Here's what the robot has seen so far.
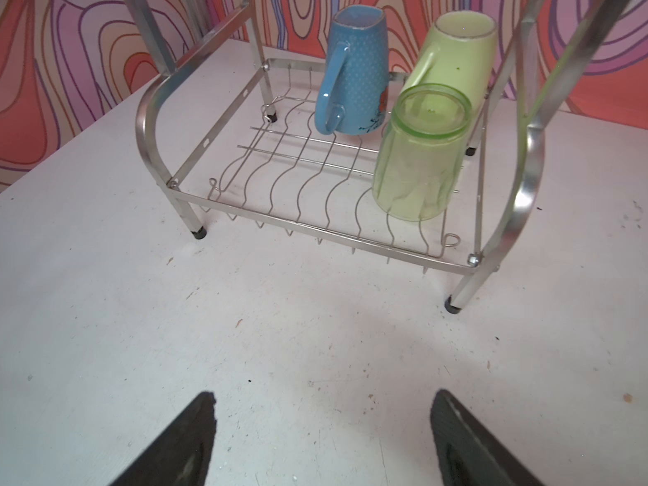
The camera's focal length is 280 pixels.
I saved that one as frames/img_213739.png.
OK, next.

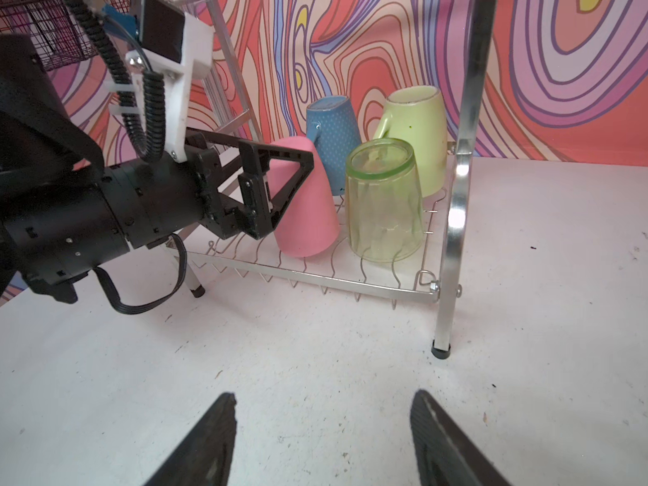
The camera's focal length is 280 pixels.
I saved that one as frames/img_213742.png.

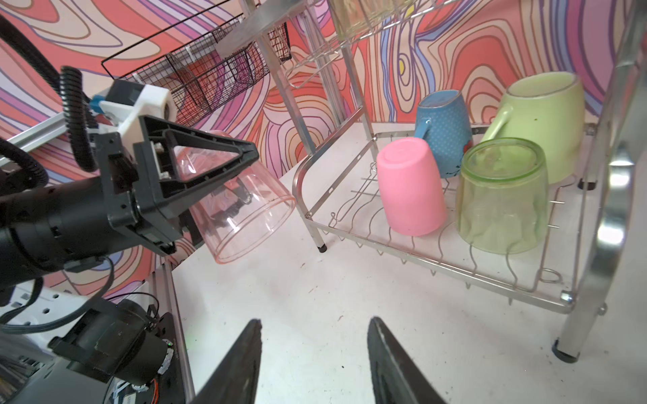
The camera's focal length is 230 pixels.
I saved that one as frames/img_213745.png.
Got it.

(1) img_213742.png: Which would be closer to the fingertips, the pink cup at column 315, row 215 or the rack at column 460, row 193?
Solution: It's the rack.
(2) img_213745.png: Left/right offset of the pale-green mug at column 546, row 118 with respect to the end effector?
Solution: Looks like 25.1 cm right.
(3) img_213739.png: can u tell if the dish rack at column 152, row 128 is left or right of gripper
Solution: I'm going with left.
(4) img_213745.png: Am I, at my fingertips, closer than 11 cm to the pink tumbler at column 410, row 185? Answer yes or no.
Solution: no
